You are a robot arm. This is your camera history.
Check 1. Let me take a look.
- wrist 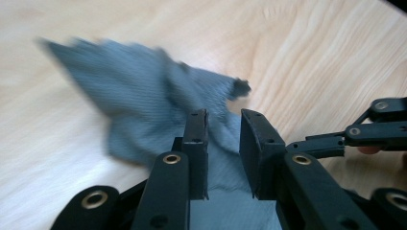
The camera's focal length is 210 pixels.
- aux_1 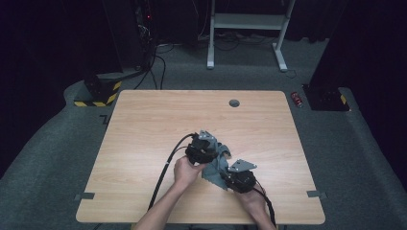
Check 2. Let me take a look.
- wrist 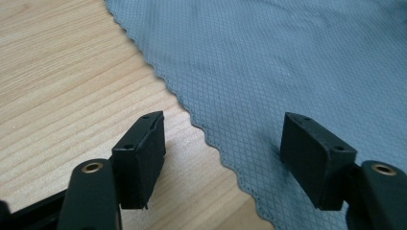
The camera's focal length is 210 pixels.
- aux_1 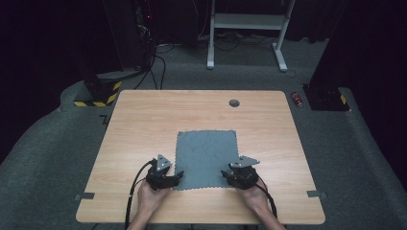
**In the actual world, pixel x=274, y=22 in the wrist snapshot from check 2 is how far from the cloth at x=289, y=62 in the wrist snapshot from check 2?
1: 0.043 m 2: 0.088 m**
1

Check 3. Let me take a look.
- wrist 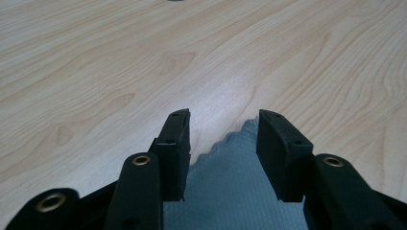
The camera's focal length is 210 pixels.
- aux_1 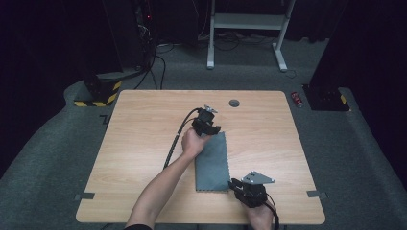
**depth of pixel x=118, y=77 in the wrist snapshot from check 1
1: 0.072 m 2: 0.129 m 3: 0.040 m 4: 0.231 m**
2

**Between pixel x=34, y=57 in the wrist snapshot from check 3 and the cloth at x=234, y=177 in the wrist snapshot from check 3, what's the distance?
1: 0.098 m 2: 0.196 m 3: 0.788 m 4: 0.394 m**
2

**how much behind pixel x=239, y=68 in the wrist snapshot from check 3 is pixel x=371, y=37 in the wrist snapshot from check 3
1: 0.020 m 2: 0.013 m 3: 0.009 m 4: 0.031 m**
4

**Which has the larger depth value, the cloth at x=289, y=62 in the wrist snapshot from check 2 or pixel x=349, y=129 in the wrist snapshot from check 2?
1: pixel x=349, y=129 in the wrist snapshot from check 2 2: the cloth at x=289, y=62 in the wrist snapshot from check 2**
2

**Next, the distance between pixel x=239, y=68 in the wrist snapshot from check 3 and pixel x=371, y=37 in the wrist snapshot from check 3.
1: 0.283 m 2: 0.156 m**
2

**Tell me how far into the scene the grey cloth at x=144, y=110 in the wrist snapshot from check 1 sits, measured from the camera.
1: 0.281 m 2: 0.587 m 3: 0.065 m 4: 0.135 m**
4

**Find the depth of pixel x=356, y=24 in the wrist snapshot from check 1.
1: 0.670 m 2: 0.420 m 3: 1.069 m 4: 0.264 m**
4

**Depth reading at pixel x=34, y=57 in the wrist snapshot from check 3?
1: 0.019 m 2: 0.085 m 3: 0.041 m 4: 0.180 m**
4

